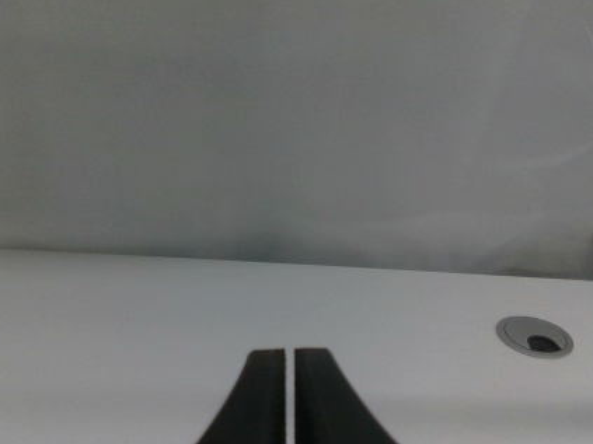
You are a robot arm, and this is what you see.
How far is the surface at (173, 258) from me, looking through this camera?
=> ~0.587 meters.
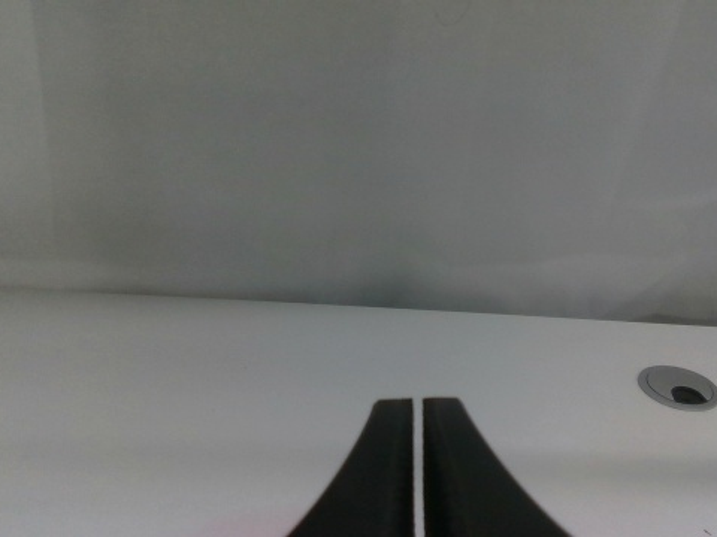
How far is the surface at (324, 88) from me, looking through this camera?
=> ~0.541 meters.
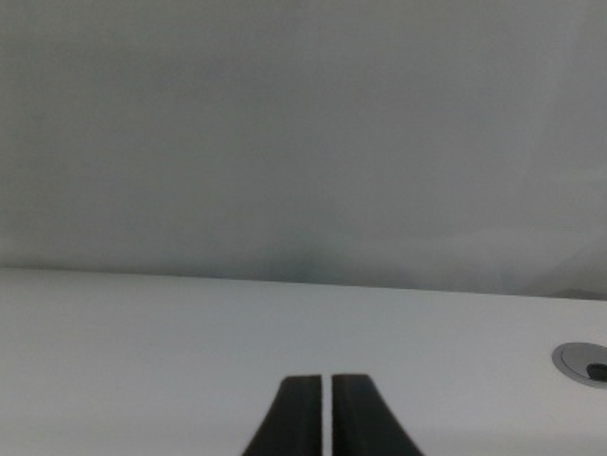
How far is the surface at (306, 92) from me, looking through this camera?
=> ~0.554 meters.
